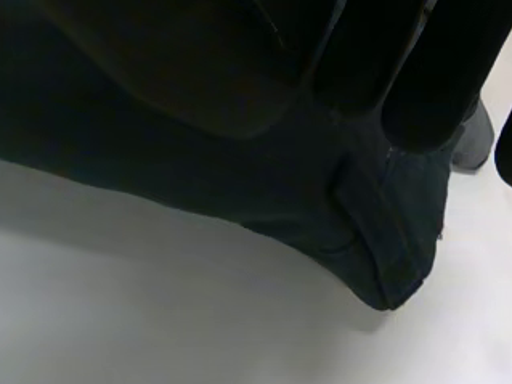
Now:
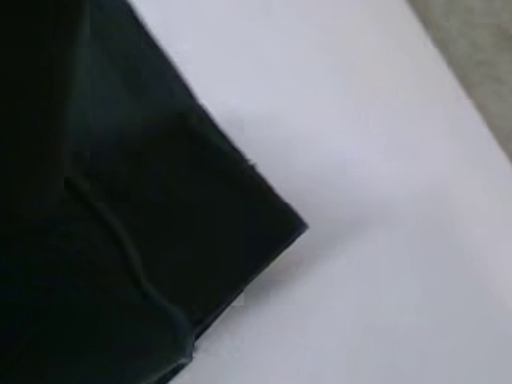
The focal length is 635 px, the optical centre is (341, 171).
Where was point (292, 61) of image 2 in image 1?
out of view
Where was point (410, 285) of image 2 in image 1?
out of view
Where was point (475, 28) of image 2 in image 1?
out of view
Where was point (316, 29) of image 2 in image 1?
out of view
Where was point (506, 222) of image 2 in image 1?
out of view
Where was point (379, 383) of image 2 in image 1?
out of view
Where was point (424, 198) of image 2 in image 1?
out of view
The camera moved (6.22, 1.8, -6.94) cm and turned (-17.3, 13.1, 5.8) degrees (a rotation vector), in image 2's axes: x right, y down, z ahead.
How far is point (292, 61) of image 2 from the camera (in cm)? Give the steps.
Match in image 1: out of view, so can't triangulate
Estimated depth: about 40.4 cm
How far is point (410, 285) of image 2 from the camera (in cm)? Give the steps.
Match in image 1: out of view, so can't triangulate
Estimated depth: about 37.3 cm
